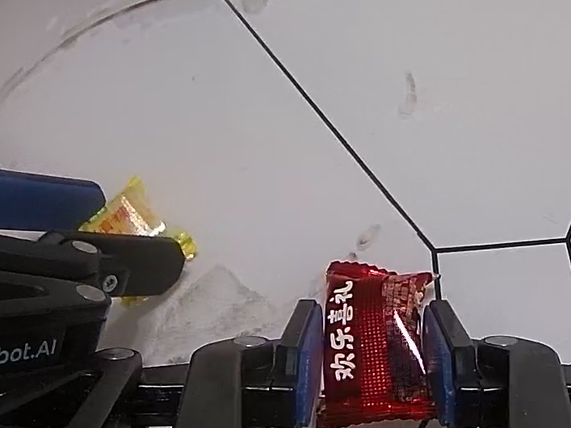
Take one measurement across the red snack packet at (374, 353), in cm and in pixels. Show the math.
Physical size ≈ 3.9 cm
Edges: (374, 266), (374, 421)
Size in the image = 421 - 266 = 155 px
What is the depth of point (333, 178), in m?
0.22
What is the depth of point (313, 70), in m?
0.26
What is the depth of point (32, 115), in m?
0.26
